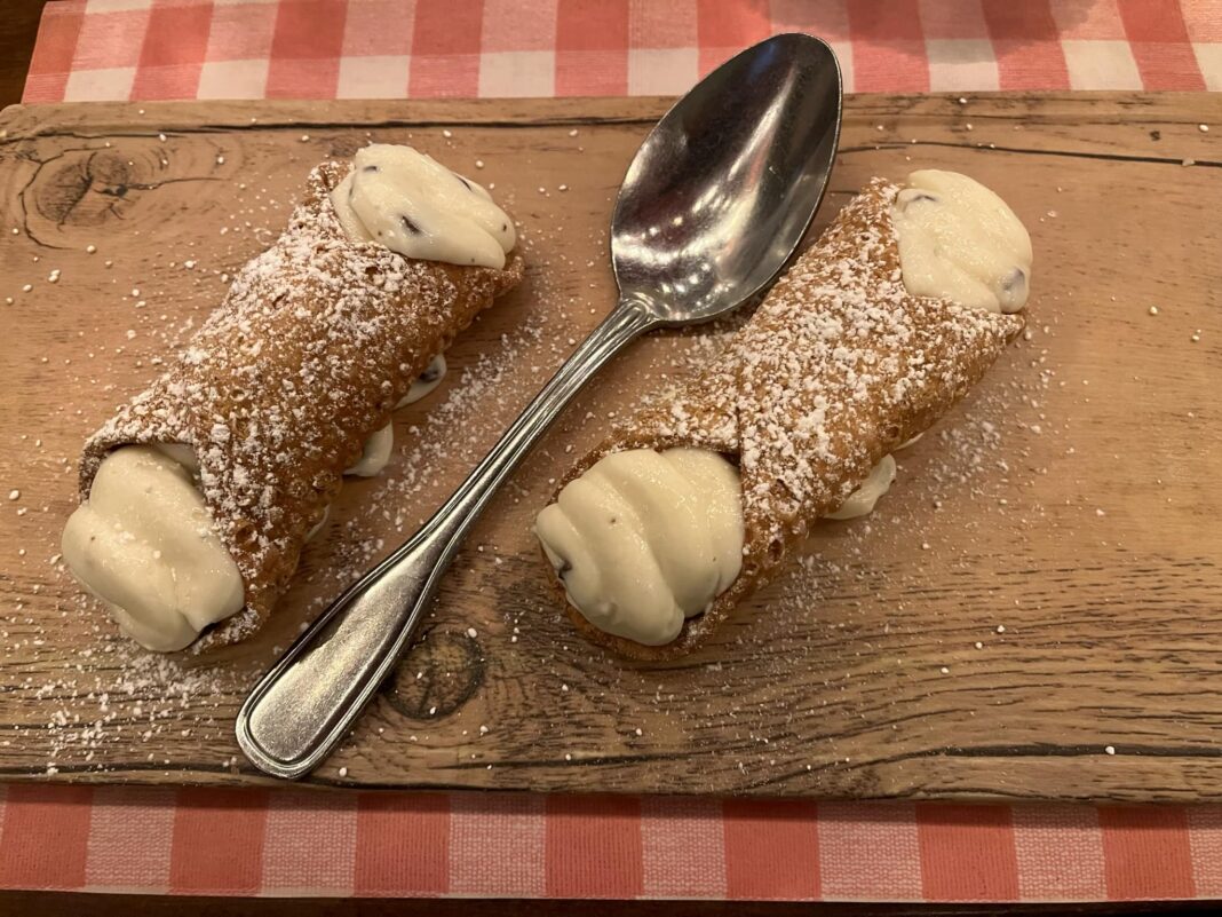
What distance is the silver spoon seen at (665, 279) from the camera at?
The depth is 0.250m.
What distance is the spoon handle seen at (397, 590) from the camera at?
The depth is 0.217m.
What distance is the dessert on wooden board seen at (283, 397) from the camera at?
The depth is 0.210m.
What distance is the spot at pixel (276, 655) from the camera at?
The depth is 0.221m.
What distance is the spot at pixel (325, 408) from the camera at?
The depth is 0.214m.
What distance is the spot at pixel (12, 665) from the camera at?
The depth is 0.222m.
